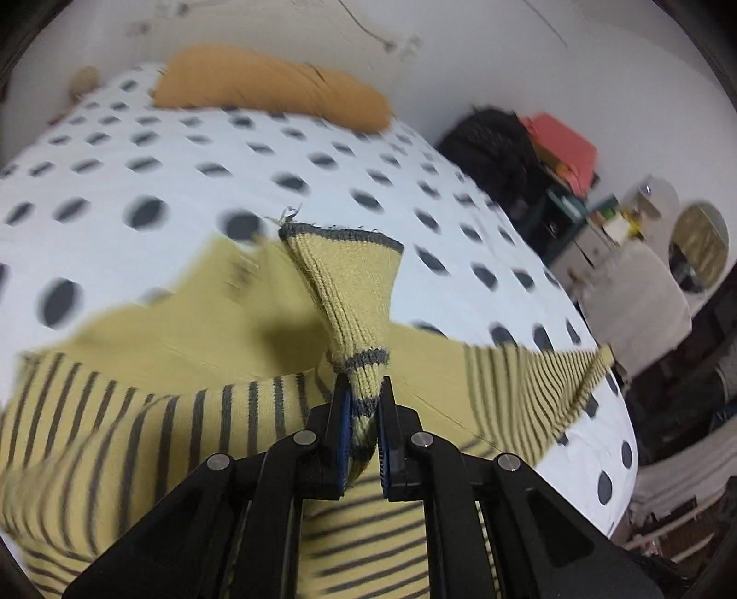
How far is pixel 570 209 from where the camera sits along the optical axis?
1.145m

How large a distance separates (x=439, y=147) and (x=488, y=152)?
0.369m

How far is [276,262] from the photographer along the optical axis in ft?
0.902

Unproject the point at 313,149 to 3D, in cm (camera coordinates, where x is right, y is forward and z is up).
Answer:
(-12.4, 61.2, 39.5)

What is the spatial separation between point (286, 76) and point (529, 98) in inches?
72.54

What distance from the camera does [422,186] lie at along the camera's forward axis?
27.41 inches

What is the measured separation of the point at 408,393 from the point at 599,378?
47.2 cm

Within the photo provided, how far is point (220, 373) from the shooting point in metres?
0.214

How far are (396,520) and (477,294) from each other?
1.211ft

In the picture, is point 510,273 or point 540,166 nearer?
point 510,273

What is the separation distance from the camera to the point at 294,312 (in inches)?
10.61

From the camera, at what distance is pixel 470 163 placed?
131.2 cm

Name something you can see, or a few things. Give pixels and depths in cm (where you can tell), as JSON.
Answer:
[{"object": "orange pillow", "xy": [272, 88], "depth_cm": 63.3}, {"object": "round mirror", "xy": [700, 244]}, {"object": "black bag", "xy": [493, 148], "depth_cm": 120.3}]

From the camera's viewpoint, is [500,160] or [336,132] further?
[500,160]

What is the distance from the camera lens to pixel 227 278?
267mm

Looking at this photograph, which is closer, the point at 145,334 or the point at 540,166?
the point at 145,334

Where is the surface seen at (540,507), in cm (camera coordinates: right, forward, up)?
(4.4, 4.8, -5.0)

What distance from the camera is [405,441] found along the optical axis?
79mm
